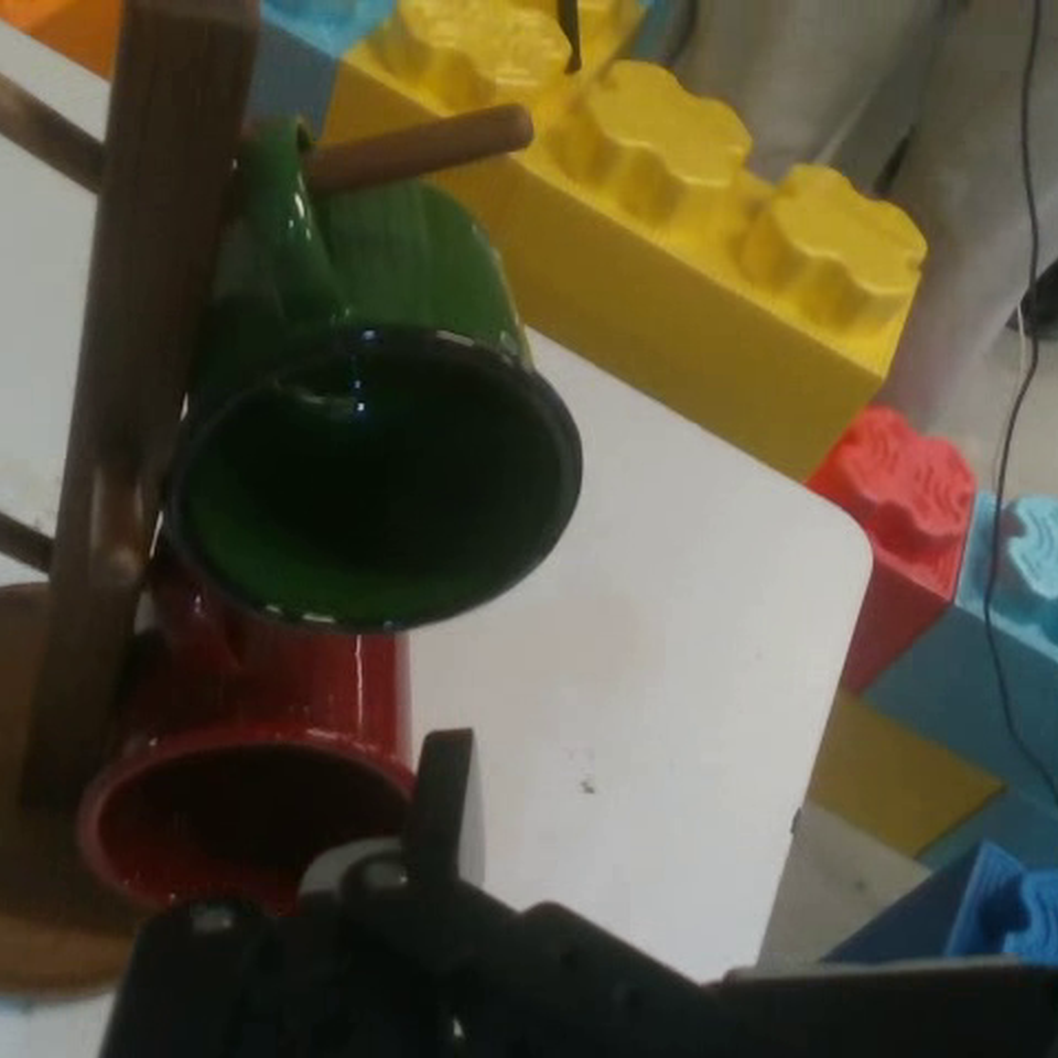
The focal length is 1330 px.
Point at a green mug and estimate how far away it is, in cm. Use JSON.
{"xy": [380, 461], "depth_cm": 34.9}
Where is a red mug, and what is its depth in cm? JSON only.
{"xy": [263, 732], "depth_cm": 34.4}
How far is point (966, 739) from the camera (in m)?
1.130
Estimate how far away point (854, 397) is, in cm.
96.5
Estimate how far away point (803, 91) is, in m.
1.001
